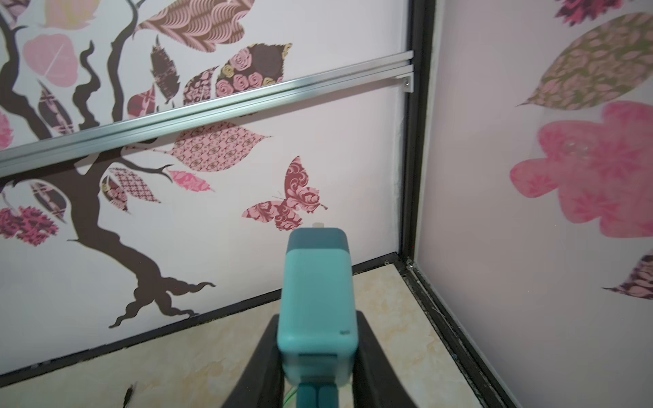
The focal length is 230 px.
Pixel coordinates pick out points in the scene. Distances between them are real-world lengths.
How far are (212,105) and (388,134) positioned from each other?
1.077 feet

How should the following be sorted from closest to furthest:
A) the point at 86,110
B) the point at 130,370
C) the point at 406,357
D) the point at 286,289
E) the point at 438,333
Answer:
the point at 286,289
the point at 86,110
the point at 406,357
the point at 438,333
the point at 130,370

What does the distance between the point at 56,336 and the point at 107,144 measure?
1.665 ft

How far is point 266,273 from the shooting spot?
1.884 ft

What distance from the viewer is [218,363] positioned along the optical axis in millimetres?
455

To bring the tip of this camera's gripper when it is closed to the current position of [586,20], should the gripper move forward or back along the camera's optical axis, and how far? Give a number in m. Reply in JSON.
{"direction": "forward", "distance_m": 0.096}

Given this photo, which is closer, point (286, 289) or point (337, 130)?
point (286, 289)

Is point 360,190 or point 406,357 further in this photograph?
point 360,190

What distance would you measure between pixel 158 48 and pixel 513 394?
2.431ft

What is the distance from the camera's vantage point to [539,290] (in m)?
0.287

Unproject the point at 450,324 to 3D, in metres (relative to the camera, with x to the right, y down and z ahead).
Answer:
(0.277, 0.254, 0.476)

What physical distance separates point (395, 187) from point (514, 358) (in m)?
0.338

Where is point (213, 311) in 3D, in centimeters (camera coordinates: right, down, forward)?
(-25.7, 27.5, 57.1)

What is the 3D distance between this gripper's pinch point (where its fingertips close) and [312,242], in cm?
3.1

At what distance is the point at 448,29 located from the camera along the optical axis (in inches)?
13.04

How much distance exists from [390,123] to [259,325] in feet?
1.609

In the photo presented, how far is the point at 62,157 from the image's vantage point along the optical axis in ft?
1.066

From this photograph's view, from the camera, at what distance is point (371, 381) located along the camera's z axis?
0.200ft

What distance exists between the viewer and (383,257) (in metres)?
0.615

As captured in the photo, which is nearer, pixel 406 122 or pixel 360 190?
pixel 406 122

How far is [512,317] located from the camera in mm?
340

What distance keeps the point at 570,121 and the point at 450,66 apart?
0.176m

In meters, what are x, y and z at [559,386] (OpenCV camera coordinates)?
(0.311, 0.231, 0.294)

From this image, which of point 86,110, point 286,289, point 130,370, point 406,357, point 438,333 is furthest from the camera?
point 130,370

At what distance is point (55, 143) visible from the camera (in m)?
0.316

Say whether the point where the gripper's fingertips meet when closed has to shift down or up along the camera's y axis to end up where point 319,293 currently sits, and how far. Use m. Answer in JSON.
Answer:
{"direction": "up", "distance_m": 0.018}

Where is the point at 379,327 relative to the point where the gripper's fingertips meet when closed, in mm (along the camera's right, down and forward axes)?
(125, 199, 361)
